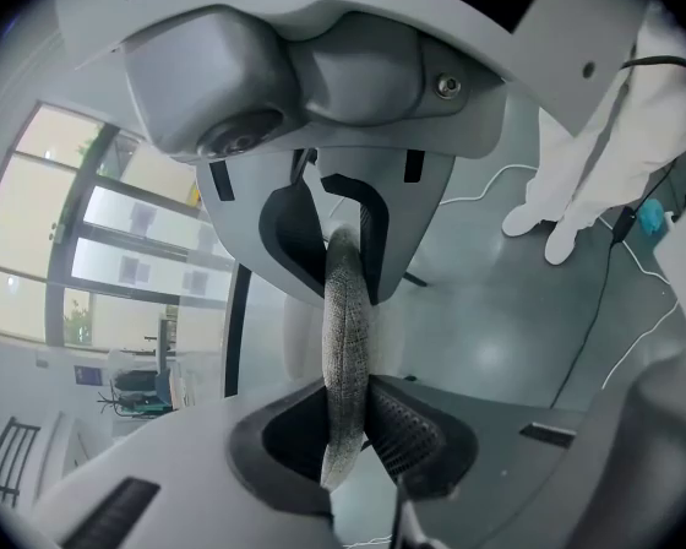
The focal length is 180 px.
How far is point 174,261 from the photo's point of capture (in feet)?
8.412

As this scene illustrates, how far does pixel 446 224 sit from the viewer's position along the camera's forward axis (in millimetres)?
783

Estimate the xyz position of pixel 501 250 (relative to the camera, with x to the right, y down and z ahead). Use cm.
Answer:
(66.0, -10.8, 62.7)

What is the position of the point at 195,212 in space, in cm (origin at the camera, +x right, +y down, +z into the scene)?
(-271.9, -117.3, 281.9)

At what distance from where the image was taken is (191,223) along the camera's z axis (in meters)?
2.786

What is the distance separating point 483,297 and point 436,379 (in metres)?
0.409

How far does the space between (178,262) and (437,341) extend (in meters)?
3.838

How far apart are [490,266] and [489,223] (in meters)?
0.192

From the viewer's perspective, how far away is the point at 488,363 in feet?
1.903

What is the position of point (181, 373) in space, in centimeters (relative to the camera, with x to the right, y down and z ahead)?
(-60.0, 35.7, 50.2)

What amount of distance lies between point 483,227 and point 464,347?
526 millimetres

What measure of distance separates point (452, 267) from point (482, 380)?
0.499 meters

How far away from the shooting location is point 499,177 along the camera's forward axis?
65.2 centimetres

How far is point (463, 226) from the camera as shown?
736 mm

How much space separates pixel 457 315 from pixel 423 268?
26.2cm

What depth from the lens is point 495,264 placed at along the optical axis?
0.636 m

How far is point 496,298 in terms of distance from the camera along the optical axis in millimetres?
614

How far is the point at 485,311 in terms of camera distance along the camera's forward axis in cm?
63.1
